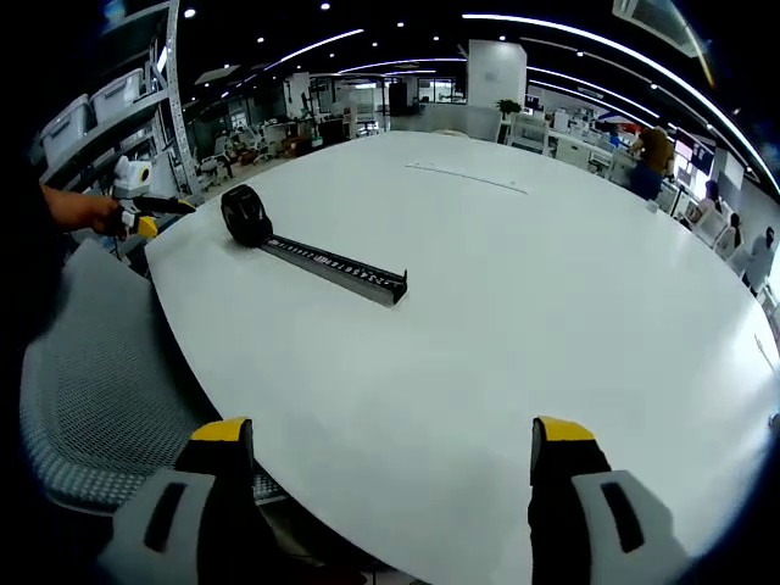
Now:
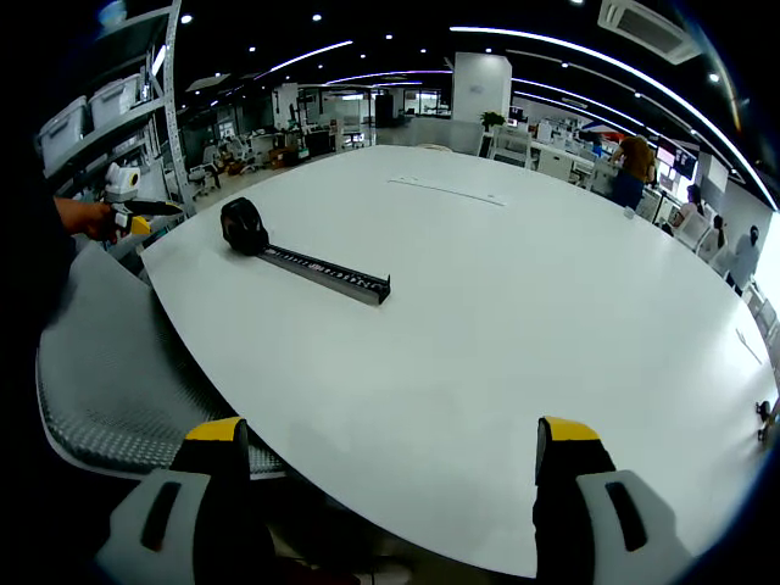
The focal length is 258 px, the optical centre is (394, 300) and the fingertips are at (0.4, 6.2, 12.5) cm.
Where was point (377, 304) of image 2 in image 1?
[391, 303]
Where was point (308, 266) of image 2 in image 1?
[314, 258]
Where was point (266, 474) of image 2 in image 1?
[266, 500]
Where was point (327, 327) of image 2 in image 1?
[334, 330]
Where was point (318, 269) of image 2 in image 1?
[325, 263]
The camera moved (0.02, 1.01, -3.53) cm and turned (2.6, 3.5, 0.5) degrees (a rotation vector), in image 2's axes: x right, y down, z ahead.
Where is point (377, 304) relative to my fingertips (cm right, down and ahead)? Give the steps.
In image 1: (391, 303)
Lens distortion: small
Corrected for the turn = (391, 303) rotated by (-2.6, -3.5, -0.5) degrees = (375, 315)
Parallax in y = 315 - 304 = 11 px
Pixels from centre = 315 - 300 = 15 px
Depth = (focal length × move down - pixels from centre × move ahead) / parallax = (258 × 1.01 - 15 × (-3.53)) / 11 = (260.58 - (-52.95)) / 11 = 313.53 / 11 = 28.5 cm
Right of the camera = (x - centre x) × depth / focal length = (377 - 394) × 28.5 / 258 = -1.9 cm
Down from the camera = (y - centre y) × depth / focal length = (304 - 300) × 28.5 / 258 = 0.4 cm
Offset = (right, down, depth) - fingertips = (-1.9, 0.4, 28.5) - (0.4, 6.2, 12.5) = (-2.3, -5.8, 16.0) cm
Would the fingertips close on that exact spot? no
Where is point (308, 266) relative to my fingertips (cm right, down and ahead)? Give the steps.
In image 1: (314, 258)
Lens distortion: small
Corrected for the turn = (314, 258) rotated by (-2.6, -3.5, -0.5) degrees = (297, 270)
Parallax in x = 297 - 308 = -11 px
Pixels from centre = 297 - 394 = -97 px
Depth = (focal length × move right - pixels from centre × move ahead) / parallax = (258 × 0.02 - (-97) × (-3.53)) / (-11) = (5.16 - 342.41) / (-11) = -337.25 / (-11) = 30.7 cm
Right of the camera ≈ -10.7 cm
Down from the camera ≈ -4.3 cm
Offset = (right, down, depth) - fingertips = (-10.7, -4.3, 30.7) - (0.4, 6.2, 12.5) = (-11.1, -10.5, 18.2) cm
Would the fingertips close on that exact spot? no
